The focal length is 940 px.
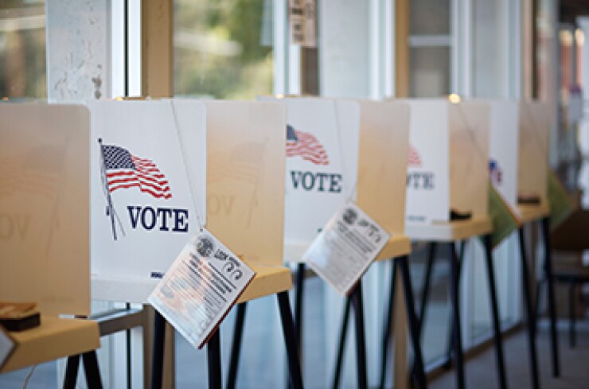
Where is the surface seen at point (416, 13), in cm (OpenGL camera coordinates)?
(54, 81, -419)

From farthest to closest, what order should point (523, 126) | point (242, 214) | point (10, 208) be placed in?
point (523, 126) → point (242, 214) → point (10, 208)

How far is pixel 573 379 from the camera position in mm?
4270

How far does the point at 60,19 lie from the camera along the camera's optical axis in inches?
89.0

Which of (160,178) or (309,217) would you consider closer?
(160,178)

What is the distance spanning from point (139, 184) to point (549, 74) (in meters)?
6.48

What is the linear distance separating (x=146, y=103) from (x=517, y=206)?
2.28 m

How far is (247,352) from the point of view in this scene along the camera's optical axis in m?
3.16

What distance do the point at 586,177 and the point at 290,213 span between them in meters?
6.90

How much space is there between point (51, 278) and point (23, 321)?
0.64 ft

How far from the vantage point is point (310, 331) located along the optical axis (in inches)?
140

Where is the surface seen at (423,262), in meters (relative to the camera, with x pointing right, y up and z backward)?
(0.59, -0.31, -4.29)

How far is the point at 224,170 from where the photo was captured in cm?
199

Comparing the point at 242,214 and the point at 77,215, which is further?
the point at 242,214

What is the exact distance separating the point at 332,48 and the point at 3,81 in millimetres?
1716

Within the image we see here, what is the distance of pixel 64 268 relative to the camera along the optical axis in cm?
164

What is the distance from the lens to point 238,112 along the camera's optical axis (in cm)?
199

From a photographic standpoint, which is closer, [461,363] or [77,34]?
[77,34]

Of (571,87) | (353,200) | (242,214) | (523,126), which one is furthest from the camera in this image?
(571,87)

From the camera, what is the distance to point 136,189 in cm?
188

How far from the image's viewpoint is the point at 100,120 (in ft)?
6.28

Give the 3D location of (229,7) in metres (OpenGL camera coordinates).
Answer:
(-0.20, 0.59, -2.95)

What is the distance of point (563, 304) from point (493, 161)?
277 cm
